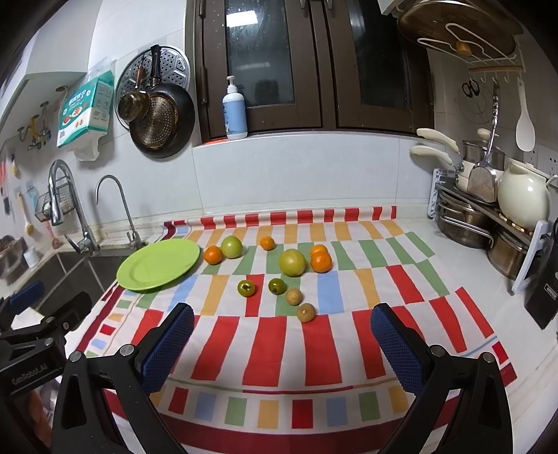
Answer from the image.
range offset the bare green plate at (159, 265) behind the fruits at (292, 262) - 2.7 inches
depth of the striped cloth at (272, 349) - 10.3 inches
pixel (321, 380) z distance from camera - 8.5 inches
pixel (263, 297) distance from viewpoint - 14.1 inches
